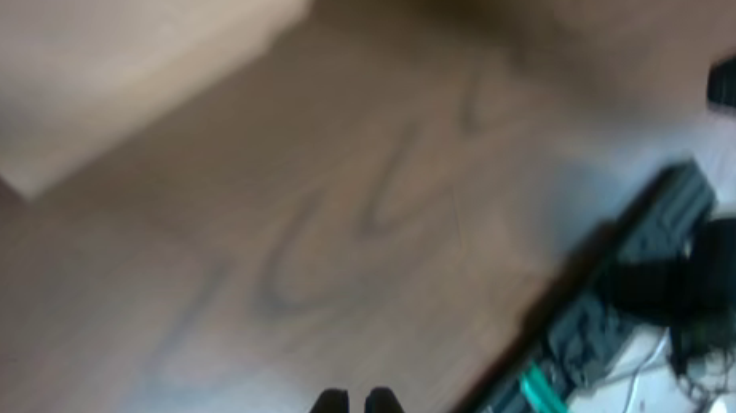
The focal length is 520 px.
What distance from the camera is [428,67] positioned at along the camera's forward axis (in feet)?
1.504

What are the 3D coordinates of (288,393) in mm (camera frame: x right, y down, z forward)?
(-55, 129, 350)

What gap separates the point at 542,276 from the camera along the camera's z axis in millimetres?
470

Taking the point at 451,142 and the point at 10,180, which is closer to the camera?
the point at 10,180

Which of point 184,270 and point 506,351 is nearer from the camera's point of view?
point 184,270

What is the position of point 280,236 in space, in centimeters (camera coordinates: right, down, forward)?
(-6.3, 2.2, 37.0)

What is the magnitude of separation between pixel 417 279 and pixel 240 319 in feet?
0.471

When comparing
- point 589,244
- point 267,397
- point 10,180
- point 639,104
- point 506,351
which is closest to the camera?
point 10,180

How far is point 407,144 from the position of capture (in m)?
0.433

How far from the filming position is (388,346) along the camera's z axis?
390 mm

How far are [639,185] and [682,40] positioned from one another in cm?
21.7

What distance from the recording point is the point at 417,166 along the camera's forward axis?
43.3cm

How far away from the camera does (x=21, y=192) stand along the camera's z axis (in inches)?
11.98

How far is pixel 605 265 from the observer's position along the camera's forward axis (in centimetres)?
46.6

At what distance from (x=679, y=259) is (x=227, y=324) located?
13.79 inches

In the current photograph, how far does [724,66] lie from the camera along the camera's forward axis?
19.8 centimetres

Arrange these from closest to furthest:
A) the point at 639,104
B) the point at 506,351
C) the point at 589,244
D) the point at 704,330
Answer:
the point at 704,330, the point at 506,351, the point at 589,244, the point at 639,104

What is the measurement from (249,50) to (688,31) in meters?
0.552

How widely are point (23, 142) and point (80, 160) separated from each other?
0.108 feet

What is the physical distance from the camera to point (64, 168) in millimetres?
317

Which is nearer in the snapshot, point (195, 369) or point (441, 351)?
point (195, 369)

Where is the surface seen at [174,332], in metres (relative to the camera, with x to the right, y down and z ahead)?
(-0.124, 0.081, 0.326)

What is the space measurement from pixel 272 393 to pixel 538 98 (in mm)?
367
